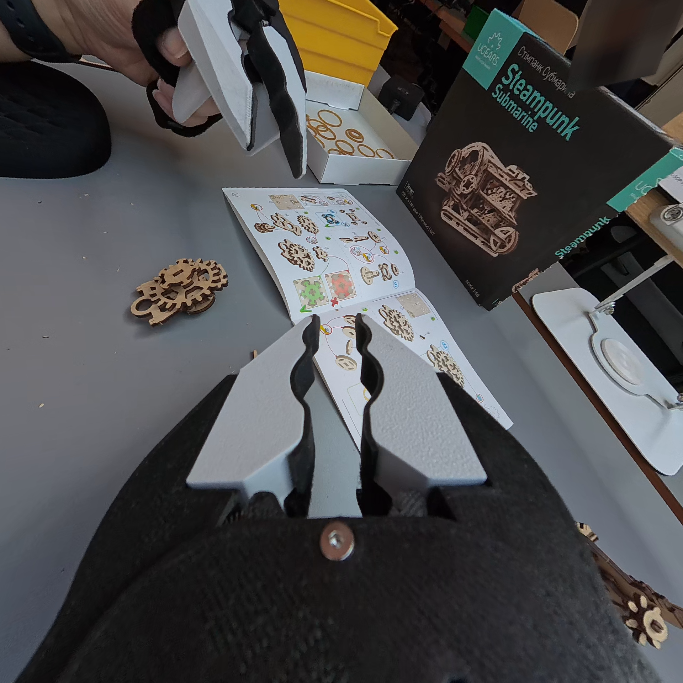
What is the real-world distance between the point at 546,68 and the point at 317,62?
0.302 metres

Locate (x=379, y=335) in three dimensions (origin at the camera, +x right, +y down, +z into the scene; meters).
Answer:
(0.015, -0.002, 0.114)

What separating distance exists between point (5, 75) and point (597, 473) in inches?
22.63

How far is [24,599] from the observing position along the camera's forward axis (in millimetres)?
112

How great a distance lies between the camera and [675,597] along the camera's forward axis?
0.724 ft

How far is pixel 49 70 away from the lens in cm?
23.2

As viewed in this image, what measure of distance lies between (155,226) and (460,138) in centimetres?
29.6

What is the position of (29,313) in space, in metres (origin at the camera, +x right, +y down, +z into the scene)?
(-0.175, -0.015, 0.161)

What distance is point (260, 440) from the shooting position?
0.238 feet

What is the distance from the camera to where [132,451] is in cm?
14.7

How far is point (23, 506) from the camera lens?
0.124 metres

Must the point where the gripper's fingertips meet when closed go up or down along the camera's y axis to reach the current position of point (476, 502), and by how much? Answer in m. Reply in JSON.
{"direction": "down", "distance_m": 0.047}

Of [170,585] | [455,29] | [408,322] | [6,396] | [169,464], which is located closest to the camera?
[170,585]

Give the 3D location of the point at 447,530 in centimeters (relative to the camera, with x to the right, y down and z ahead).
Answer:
(1.9, 3.4, 5.1)

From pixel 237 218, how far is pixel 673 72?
499.3 cm

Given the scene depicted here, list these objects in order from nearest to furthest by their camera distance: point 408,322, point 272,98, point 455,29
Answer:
point 272,98 → point 408,322 → point 455,29

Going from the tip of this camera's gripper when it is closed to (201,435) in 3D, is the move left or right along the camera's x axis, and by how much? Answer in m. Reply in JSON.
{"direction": "left", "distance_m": 0.035}

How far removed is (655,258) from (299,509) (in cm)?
135.6

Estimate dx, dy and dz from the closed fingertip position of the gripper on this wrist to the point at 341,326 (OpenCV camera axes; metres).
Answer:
(0.002, 0.001, 0.077)

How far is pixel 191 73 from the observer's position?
0.531 feet

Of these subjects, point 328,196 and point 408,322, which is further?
point 328,196

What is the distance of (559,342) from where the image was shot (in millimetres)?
333

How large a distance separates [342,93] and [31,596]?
1.917ft

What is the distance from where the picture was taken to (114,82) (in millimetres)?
285

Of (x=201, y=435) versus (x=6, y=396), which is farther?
(x=6, y=396)

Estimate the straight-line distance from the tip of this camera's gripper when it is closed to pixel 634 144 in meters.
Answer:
0.235

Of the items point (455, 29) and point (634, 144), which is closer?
point (634, 144)
